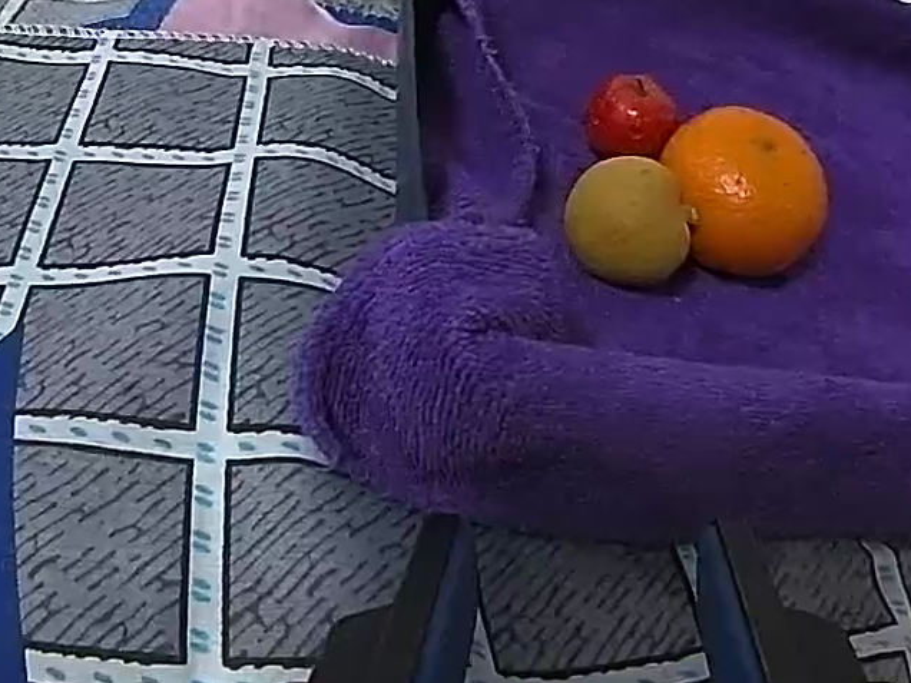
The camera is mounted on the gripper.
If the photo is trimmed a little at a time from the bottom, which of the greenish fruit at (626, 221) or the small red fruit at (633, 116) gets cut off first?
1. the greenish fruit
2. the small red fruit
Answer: 1.
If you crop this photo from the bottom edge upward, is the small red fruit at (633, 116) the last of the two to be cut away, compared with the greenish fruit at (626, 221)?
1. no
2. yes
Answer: 2.
